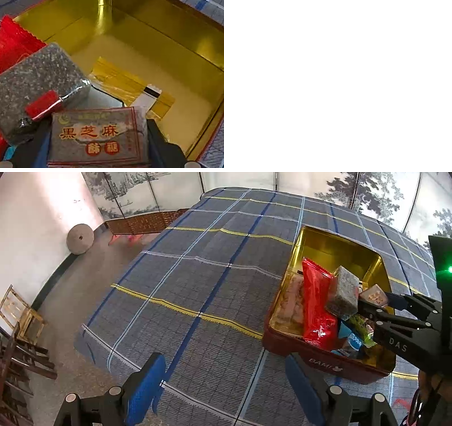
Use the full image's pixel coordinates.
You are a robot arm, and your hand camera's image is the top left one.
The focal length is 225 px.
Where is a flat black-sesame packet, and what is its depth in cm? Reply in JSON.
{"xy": [98, 137], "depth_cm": 10.2}
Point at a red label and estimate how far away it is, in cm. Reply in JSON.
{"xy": [43, 105], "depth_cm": 11.2}
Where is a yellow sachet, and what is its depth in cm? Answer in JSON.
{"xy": [131, 82], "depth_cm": 17.1}
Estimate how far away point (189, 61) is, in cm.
21.1
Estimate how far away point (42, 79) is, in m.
0.12
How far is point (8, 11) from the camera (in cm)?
27.1
